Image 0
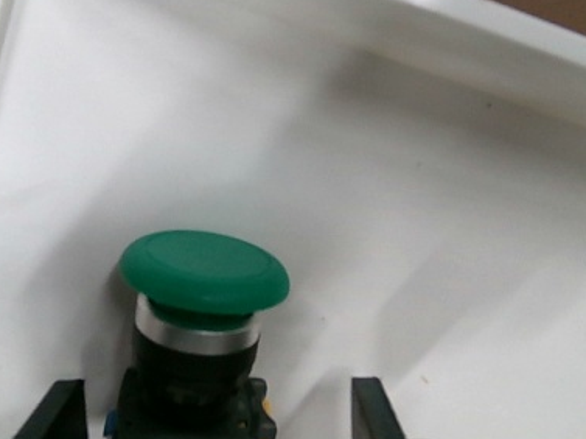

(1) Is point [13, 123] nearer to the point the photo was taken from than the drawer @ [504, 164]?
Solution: Yep
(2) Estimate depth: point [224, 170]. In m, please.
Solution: Somewhere near 0.168 m.
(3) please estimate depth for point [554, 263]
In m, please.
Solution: The camera is 0.190 m from point [554, 263].
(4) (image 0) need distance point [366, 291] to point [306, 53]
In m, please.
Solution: 0.072 m or so.
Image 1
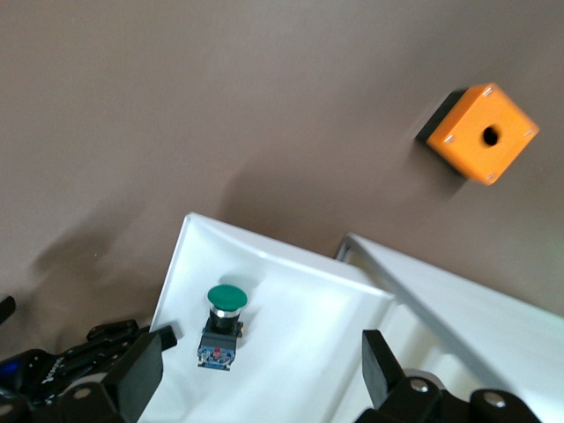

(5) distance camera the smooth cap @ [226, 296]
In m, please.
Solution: The depth is 0.309 m.
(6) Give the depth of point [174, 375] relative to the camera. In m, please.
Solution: The camera is 0.339 m from point [174, 375].
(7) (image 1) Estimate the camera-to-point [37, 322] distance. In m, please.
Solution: Approximately 0.409 m.
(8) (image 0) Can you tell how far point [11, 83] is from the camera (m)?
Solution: Its depth is about 0.153 m.
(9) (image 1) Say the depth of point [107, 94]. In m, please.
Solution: Close to 0.355 m.
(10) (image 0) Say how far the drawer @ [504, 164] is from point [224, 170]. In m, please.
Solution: Roughly 0.082 m.
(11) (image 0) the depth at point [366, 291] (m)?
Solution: Around 0.183 m.
